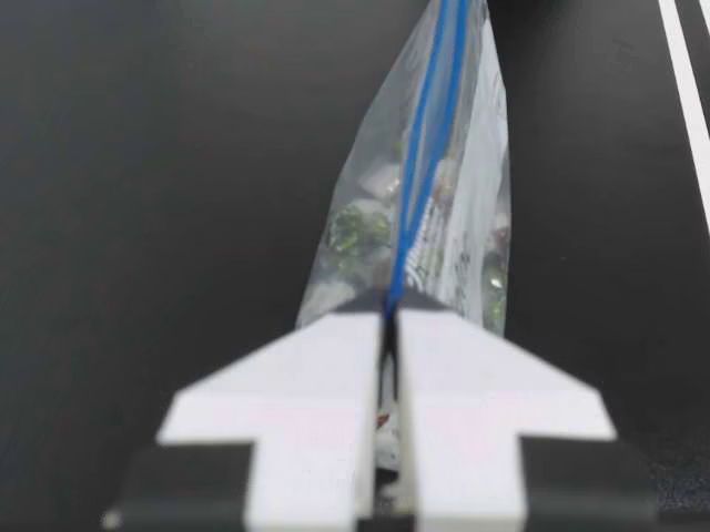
Give me the depth of point (337,287).
Answer: around 30.4 centimetres
How far away does point (650,44) sit from the point where this was shot?
Answer: around 43.5 centimetres
I'd like to know the distance between point (688,113) and point (337,287).
Answer: around 23.1 centimetres
How far does point (560,334) lie from the point of view of this shot?
Answer: around 30.0 centimetres
